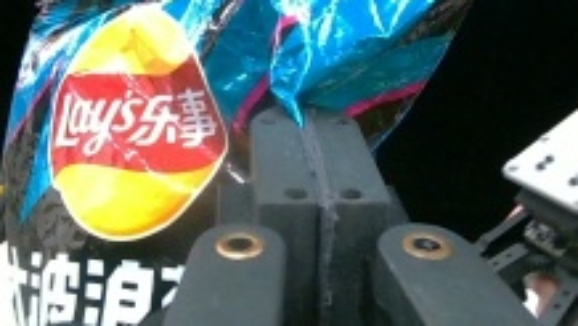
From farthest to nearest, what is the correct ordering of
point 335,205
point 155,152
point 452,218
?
1. point 452,218
2. point 155,152
3. point 335,205

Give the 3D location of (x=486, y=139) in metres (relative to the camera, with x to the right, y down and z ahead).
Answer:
(0.444, -0.056, 1.339)

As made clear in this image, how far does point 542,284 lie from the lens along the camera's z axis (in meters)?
0.370

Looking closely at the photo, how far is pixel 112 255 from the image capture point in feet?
0.412

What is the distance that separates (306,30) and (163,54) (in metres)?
0.033

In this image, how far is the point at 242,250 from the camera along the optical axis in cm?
7.4

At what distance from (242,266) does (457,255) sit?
0.087ft

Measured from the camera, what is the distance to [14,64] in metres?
1.401

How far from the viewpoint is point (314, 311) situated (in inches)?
3.45

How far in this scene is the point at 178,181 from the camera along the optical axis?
0.399 ft

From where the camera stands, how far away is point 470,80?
4.214 ft

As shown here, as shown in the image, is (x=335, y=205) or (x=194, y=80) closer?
(x=335, y=205)

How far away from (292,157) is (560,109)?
1.298m

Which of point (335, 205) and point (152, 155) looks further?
point (152, 155)

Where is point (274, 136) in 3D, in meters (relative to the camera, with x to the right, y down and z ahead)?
(-0.003, -0.005, 0.106)

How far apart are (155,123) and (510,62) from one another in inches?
48.62

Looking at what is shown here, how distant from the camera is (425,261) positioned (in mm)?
73

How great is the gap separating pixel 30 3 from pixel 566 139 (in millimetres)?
1355

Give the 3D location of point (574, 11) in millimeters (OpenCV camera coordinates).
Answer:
(557, -299, 1151)

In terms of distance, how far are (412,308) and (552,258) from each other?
33.8 cm

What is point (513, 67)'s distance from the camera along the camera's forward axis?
124.3cm

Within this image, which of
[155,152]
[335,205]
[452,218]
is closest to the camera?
[335,205]
